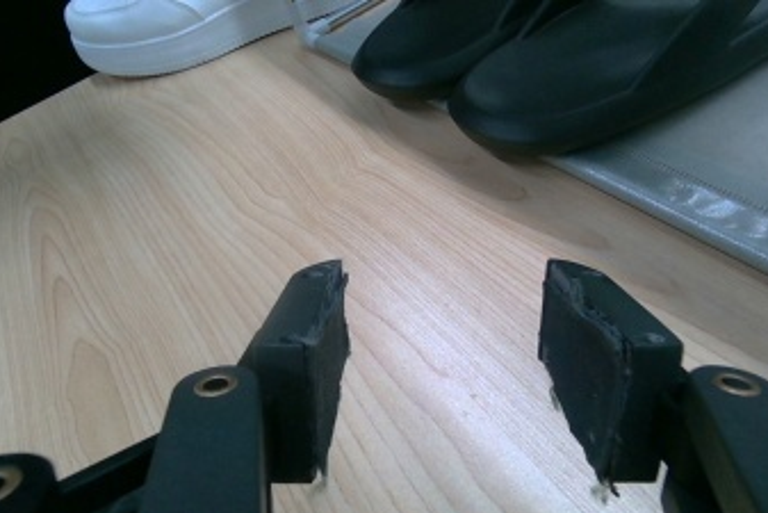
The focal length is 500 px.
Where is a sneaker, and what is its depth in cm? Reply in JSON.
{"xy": [135, 37], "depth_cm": 41.0}
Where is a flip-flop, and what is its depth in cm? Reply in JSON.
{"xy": [609, 62], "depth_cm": 24.4}
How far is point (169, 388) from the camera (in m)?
0.226
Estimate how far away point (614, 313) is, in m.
0.079
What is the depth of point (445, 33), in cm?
29.5
